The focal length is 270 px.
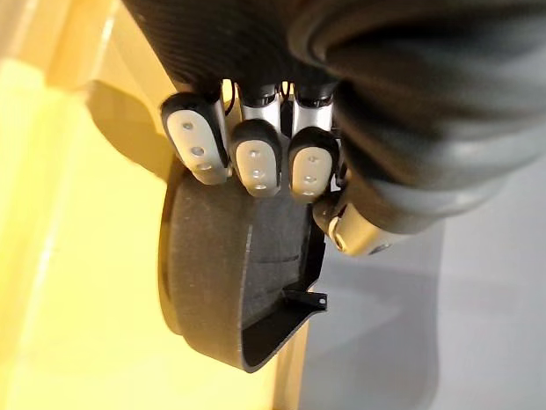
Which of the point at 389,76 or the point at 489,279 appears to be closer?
the point at 389,76

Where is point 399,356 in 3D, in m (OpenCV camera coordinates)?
(0.327, 0.390, 0.662)

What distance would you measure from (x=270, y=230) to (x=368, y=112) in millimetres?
172

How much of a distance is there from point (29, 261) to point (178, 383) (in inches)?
4.10

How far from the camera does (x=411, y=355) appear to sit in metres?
0.654

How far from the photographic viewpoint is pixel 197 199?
12.4cm

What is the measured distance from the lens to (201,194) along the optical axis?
0.406 ft

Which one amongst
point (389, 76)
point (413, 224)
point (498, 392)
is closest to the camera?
point (389, 76)

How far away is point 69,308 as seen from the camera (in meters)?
0.088

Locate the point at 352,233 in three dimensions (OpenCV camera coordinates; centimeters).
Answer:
(2.6, 0.9, 8.4)

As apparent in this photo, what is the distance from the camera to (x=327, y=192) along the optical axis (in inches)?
4.03

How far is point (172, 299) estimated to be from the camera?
12.8 centimetres

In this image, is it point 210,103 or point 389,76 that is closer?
point 389,76

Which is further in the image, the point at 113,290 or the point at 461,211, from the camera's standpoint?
the point at 113,290

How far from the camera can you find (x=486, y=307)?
62.3 cm

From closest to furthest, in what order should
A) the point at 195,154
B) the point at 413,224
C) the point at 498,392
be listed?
the point at 413,224 → the point at 195,154 → the point at 498,392

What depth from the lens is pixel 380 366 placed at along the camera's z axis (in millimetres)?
671

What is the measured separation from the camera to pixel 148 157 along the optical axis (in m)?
0.111

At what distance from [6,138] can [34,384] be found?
0.233ft

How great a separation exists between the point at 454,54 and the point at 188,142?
7.6cm

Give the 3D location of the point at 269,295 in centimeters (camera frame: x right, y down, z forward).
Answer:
(-0.2, 7.5, 21.9)

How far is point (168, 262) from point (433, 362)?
774 millimetres

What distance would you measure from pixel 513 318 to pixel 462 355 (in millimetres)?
146
